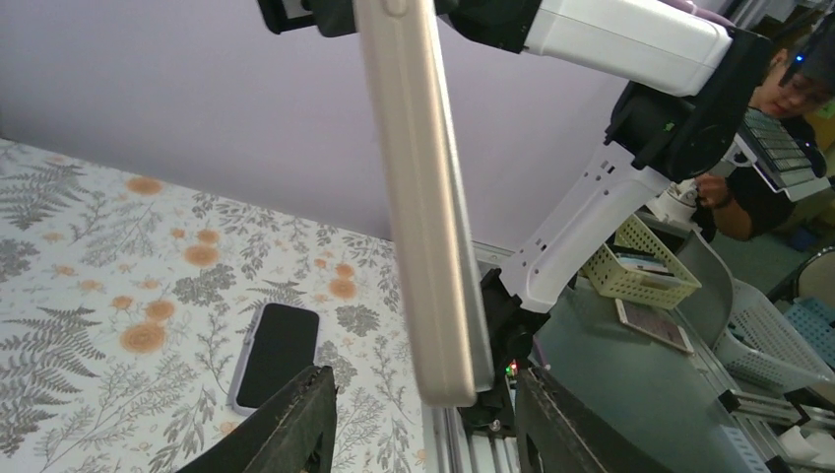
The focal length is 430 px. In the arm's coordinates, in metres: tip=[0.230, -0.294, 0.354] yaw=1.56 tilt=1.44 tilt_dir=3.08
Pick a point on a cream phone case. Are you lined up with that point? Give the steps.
Cream phone case: at (423, 197)
Where the gripper would land, going straight down: (427, 389)
Error right in the image ≈ -0.015 m
Error up in the image ≈ 0.010 m
Image right, in the arm's axes = (cos(yaw), sin(yaw)) = (cos(1.56), sin(1.56)) = (0.011, 1.000)
Image up, in the arm's axes = (-sin(yaw), cos(yaw)) = (-1.000, 0.011)
Move = error right × image right + error up × image up = -0.015 × (0.011, 1.000) + 0.010 × (-1.000, 0.011) = (-0.010, -0.015) m
New position = tip + move = (0.230, -0.294) + (-0.010, -0.015) = (0.220, -0.309) m
Distance to move = √((-0.010)² + (-0.015)²) = 0.018 m
Lined up (within 0.02 m)? 0.018 < 0.02, so yes
